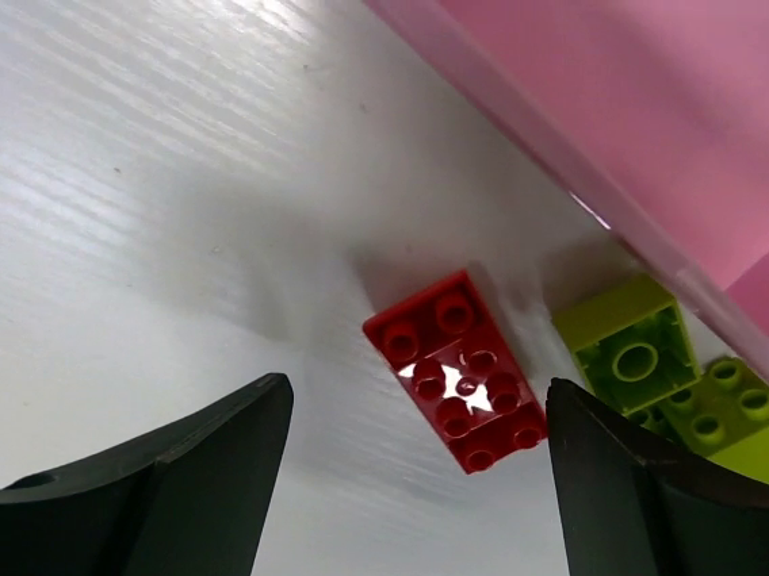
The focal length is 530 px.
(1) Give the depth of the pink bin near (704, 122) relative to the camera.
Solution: 14.1 centimeters
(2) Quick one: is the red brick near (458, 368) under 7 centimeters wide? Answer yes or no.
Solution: Yes
